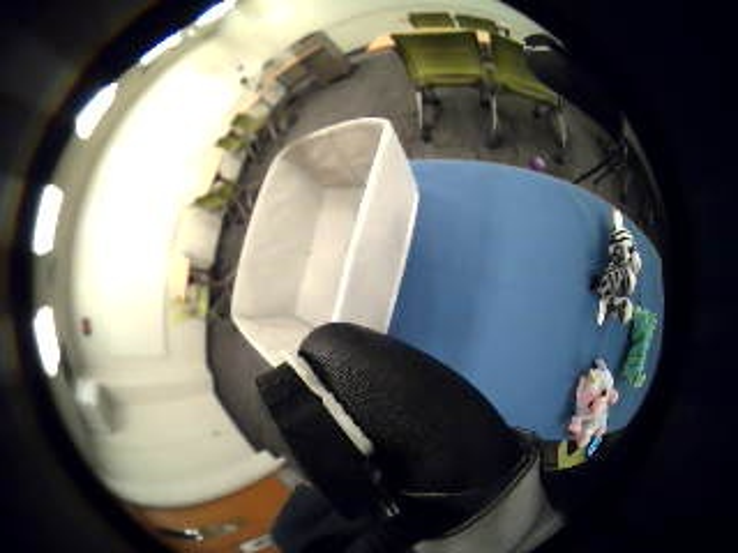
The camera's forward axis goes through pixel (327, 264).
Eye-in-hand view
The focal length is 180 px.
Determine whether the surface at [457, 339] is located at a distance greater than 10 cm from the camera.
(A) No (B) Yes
B

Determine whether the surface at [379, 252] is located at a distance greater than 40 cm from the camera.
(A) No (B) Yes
A

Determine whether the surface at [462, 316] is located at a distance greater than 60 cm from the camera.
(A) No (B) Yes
A

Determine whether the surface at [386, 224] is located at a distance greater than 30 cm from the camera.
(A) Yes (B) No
B

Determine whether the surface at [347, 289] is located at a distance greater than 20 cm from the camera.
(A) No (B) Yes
A

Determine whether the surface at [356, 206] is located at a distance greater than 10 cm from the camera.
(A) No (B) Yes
B

